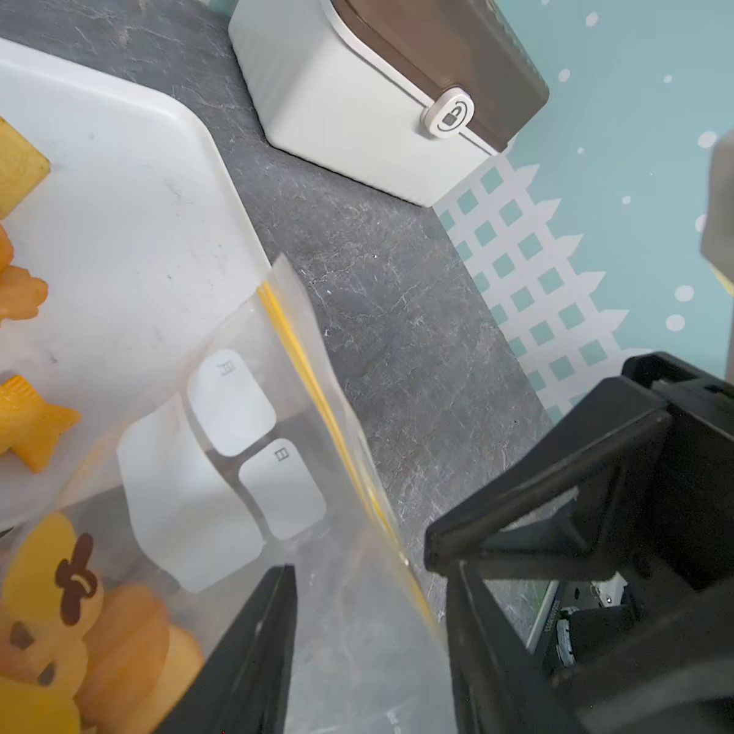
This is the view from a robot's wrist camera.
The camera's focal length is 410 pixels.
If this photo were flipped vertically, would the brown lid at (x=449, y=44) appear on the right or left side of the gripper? Right.
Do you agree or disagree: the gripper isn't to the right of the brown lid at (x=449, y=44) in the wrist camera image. Agree.
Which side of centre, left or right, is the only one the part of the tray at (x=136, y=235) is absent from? Right.
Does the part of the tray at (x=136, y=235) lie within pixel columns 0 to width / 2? Yes.
